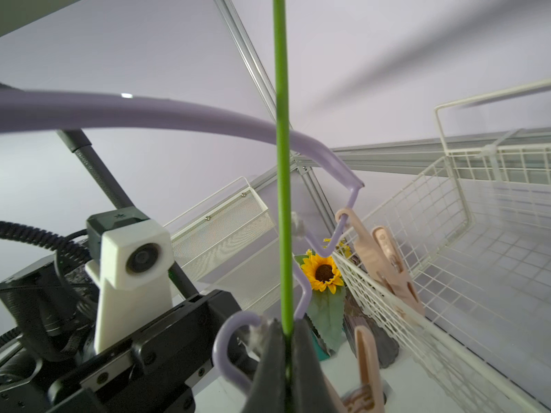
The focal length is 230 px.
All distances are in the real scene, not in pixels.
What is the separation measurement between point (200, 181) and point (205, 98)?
20.2 cm

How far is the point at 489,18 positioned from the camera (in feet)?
0.517

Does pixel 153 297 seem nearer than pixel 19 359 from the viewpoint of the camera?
Yes

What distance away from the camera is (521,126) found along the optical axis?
17.6 centimetres

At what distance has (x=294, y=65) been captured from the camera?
452 millimetres

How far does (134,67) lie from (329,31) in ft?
1.617

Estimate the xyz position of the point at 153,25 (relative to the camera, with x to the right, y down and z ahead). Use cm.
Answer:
(-29.0, -40.4, 56.1)

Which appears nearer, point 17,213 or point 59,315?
point 59,315

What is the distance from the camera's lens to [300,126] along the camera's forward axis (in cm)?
58.3

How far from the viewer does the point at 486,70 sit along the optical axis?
0.176 m

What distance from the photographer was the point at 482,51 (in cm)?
17.1

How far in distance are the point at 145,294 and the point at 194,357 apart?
6.2cm

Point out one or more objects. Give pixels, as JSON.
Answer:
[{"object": "clothes hanger", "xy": [138, 107]}]

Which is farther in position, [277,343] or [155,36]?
[155,36]

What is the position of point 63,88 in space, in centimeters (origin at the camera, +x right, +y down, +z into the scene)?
(-48.2, -25.1, 54.7)

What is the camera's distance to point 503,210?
22.7 centimetres

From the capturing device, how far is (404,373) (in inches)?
17.54

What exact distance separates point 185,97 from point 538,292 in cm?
72.5
